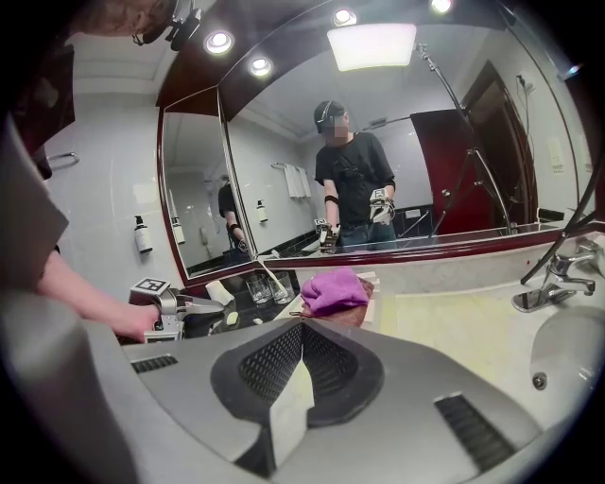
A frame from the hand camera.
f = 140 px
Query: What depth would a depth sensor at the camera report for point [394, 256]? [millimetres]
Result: 330
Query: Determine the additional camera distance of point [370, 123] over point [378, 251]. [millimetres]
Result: 1229
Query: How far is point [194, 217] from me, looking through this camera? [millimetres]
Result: 1534
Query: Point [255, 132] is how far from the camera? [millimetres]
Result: 1114
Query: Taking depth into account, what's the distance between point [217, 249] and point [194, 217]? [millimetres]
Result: 516
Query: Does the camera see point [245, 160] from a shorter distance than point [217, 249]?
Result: Yep
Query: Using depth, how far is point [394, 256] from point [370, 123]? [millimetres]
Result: 2307
